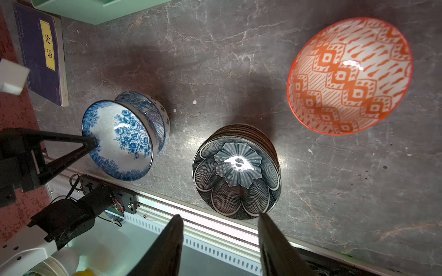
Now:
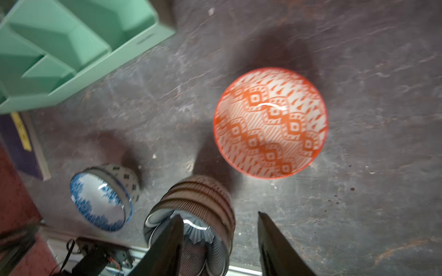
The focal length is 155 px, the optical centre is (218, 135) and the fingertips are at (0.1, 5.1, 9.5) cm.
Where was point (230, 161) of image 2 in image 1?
[293, 111]
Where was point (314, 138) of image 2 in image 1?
[384, 102]
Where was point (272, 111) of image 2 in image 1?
[338, 75]
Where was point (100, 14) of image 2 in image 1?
out of view
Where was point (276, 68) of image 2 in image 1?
[378, 20]
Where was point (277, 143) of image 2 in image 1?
[334, 107]
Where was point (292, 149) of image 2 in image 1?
[351, 113]
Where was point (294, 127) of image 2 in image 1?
[357, 94]
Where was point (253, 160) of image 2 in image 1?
[310, 117]
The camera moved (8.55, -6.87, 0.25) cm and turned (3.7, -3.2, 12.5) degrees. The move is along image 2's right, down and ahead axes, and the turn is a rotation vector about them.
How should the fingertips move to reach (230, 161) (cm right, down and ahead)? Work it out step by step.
Match in image 1: (293, 111)
Lens distortion: small
With the camera's turn undone = (293, 111) rotated by (-3.7, 3.2, -12.5) degrees = (297, 104)
Disparity in x = 297 − 230 = 67 px
Pixels from centre = 297 − 218 = 79 px
Depth = (focal length × move right − pixels from centre × move ahead) ÷ disparity = (155 × 8.55 − 79 × 0.25) ÷ 67 = (1325.25 − 19.75) ÷ 67 = 1305.5 ÷ 67 = 19.5 cm
Right of the camera ≈ 1.5 cm
Down from the camera ≈ 3.1 cm
From the fingertips = (right, down, depth) − fingertips = (1.5, 3.1, 19.5) − (0.1, 5.1, 9.5) = (1.4, -2.0, 10.0) cm
Between the fingers? no
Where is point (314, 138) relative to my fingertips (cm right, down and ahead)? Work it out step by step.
Match in image 1: (384, 102)
Lens distortion: small
With the camera's turn undone = (384, 102) rotated by (-3.7, 3.2, -12.5) degrees = (389, 73)
Disparity in x = 389 − 314 = 75 px
Pixels from centre = 389 − 218 = 171 px
Depth = (focal length × move right − pixels from centre × move ahead) ÷ disparity = (155 × 8.55 − 171 × 0.25) ÷ 75 = (1325.25 − 42.75) ÷ 75 = 1282.5 ÷ 75 = 17.1 cm
Right of the camera = (x − centre x) × depth ÷ focal length = (314 − 218) × 17.1 ÷ 155 = 10.6 cm
Down from the camera = (y − centre y) × depth ÷ focal length = (138 − 135) × 17.1 ÷ 155 = 0.3 cm
From the fingertips = (right, down, depth) − fingertips = (10.6, 0.3, 17.1) − (0.1, 5.1, 9.5) = (10.5, -4.8, 7.6) cm
Between the fingers? no
